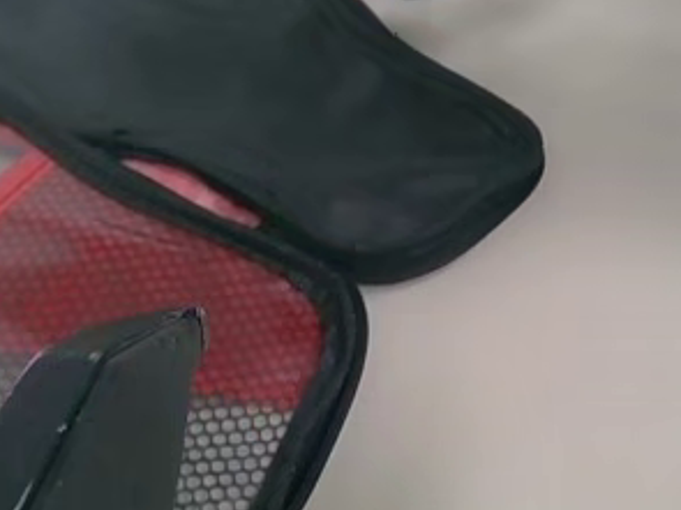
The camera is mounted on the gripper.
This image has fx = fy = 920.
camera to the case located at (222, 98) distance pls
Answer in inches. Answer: 12.9 in.
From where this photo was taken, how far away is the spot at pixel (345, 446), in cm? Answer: 22.9 cm.
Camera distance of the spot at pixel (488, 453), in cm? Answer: 22.8 cm.
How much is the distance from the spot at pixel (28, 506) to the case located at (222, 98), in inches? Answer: 10.8 in.
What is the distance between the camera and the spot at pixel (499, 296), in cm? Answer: 26.9 cm.
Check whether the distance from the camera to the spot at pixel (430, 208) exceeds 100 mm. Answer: Yes.
